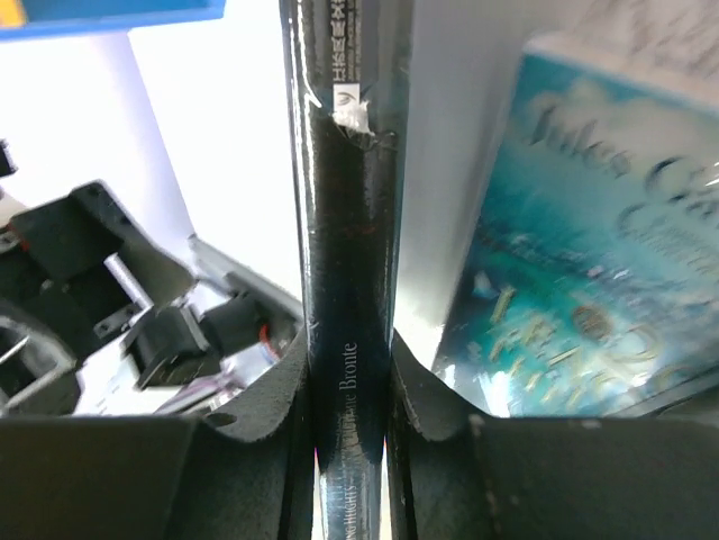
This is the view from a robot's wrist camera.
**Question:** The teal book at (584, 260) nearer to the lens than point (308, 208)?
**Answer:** Nope

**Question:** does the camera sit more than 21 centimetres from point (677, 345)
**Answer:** Nope

